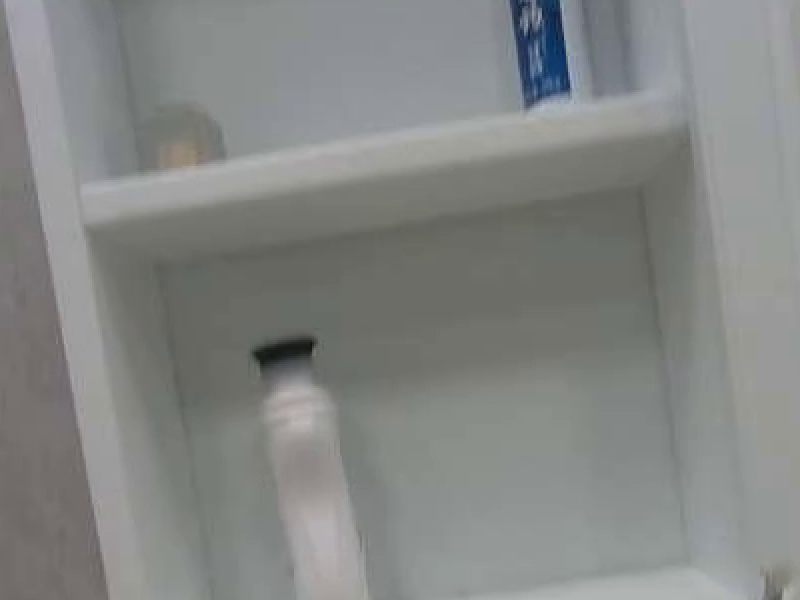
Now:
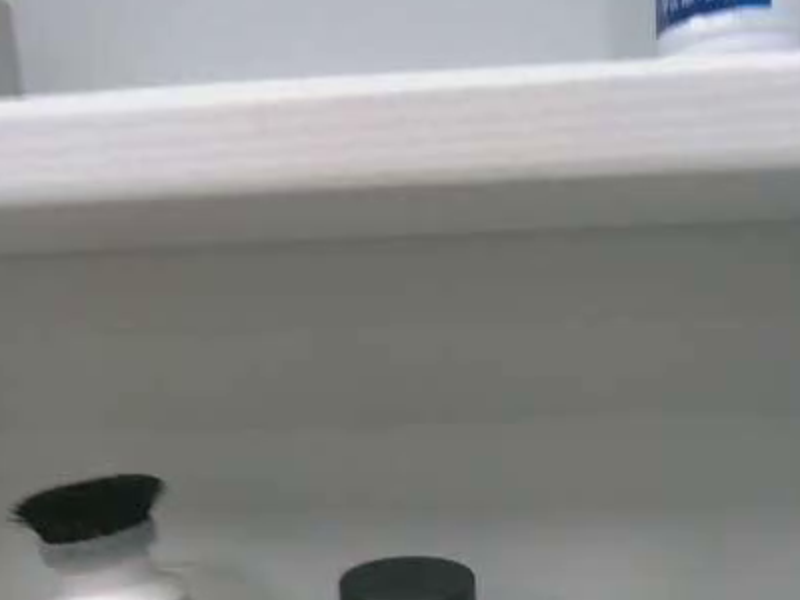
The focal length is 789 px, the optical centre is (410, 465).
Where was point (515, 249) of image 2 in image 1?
[473, 221]
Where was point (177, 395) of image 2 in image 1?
[304, 318]
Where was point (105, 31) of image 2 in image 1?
[254, 138]
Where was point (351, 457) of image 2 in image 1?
[401, 339]
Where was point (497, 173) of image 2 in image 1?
[464, 161]
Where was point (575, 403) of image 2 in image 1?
[515, 296]
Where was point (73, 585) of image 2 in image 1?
[285, 384]
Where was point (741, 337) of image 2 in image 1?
[594, 251]
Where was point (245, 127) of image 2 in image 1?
[369, 155]
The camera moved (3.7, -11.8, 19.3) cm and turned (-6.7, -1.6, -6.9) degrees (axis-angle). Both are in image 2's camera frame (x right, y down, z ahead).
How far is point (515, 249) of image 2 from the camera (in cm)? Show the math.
In image 1: (473, 221)
Lens distortion: small
With the camera's turn undone = (473, 221) rotated by (6.7, 1.6, 6.9) degrees = (534, 126)
Disparity in y = 126 - 249 = -123 px
Pixels from centre = 126 - 465 = -339 px
Depth = (focal length × move down - pixels from centre × move ahead) / disparity = (789 × (-11.8) - (-339) × 19.3) / (-123) = (-9310.2 - (-6542.7)) / (-123) = -2767.5 / (-123) = 22.5 cm
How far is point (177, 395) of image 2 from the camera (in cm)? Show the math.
In image 1: (304, 318)
Lens distortion: small
With the camera's turn undone = (304, 318) rotated by (6.7, 1.6, 6.9) degrees = (348, 210)
Disparity in y = 210 - 395 = -185 px
Pixels from centre = 210 - 465 = -255 px
Depth = (focal length × move down - pixels from centre × move ahead) / disparity = (789 × (-11.8) - (-255) × 19.3) / (-185) = (-9310.2 - (-4921.5)) / (-185) = -4388.7 / (-185) = 23.7 cm
